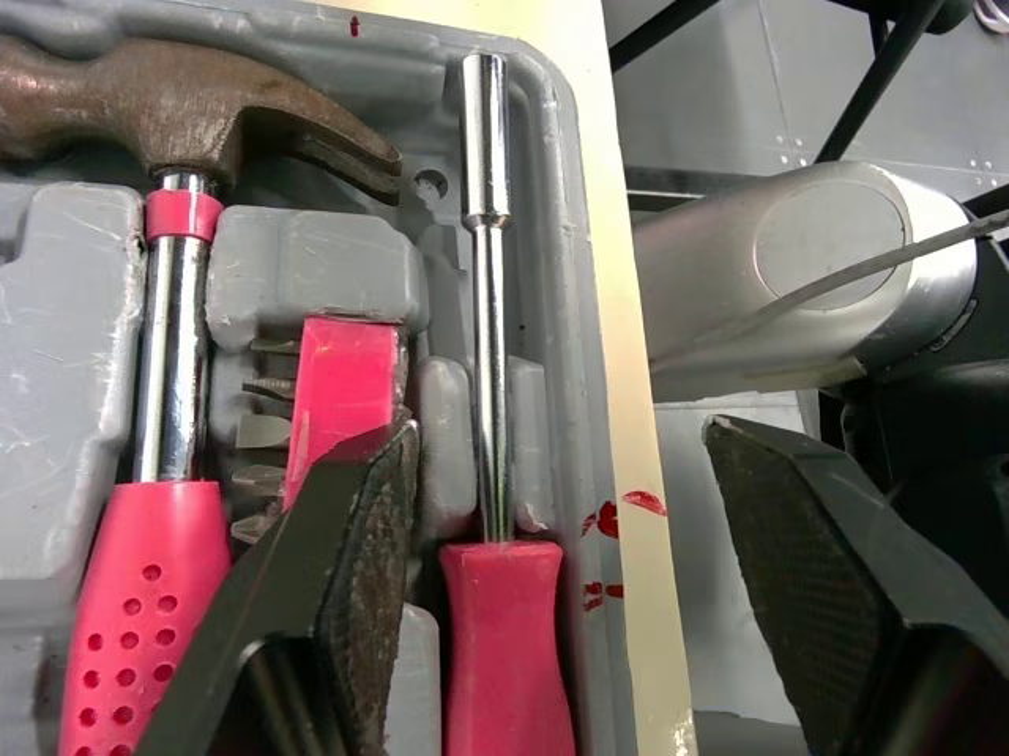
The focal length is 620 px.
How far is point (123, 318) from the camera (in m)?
0.097
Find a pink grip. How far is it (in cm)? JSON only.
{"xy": [145, 615], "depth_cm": 8.6}
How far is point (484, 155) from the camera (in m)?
0.115
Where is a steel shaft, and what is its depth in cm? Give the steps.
Location: (491, 284)
Opposite edges: (483, 54), (491, 540)
Size in pixels = sqrt((491 - 483)**2 + (540 - 54)**2) = 486 px
True size ~ 9.2 cm
Distance from the camera = focal length * true size / size in pixels = 620 * 9.2 / 486 = 11.7 cm
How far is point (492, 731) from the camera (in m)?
0.092
